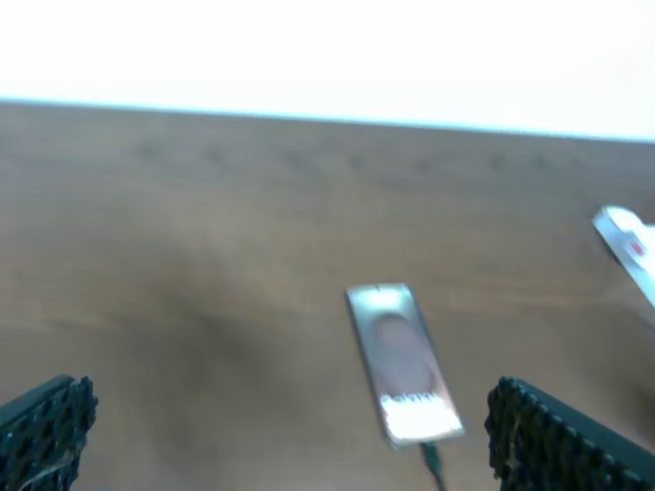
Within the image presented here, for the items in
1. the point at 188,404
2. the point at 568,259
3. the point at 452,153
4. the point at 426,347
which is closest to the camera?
the point at 188,404

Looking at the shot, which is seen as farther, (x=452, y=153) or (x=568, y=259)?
(x=452, y=153)

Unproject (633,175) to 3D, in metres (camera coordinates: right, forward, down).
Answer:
(0.538, 0.821, -0.124)

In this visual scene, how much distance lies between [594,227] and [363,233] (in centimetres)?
38.0

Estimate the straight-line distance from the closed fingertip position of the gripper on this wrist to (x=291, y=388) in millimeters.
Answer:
336

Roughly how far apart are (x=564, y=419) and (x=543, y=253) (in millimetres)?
607

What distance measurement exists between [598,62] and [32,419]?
868 millimetres

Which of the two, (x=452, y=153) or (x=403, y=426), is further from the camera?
(x=452, y=153)

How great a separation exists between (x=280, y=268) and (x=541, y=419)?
42.1cm

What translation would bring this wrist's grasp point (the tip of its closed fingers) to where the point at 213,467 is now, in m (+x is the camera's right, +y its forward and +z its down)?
(-0.085, 0.260, 0.148)

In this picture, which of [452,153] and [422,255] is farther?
[452,153]

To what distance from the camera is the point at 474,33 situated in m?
0.635

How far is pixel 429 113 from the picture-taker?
73.3 centimetres

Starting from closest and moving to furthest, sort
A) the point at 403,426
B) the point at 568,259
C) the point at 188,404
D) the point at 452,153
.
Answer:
the point at 188,404 → the point at 403,426 → the point at 568,259 → the point at 452,153

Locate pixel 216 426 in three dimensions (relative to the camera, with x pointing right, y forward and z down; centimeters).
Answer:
(-9.7, 37.5, 15.6)

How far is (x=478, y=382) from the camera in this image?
474 millimetres

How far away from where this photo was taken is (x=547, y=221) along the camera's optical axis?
26.68 inches

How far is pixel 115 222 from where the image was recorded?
47.6 cm

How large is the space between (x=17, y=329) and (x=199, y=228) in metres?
0.206

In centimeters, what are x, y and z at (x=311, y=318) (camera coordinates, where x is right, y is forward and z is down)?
(-1.8, 46.6, 7.7)

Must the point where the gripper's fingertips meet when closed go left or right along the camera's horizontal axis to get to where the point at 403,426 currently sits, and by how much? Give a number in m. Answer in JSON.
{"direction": "right", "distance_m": 0.078}

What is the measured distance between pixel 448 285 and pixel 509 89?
1.245 feet

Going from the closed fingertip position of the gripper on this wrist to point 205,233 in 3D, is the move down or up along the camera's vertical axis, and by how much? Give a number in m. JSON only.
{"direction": "up", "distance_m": 0.047}

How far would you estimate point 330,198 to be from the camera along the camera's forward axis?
587 mm

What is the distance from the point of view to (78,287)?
0.418m

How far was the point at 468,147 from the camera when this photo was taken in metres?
0.745

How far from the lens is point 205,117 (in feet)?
2.056
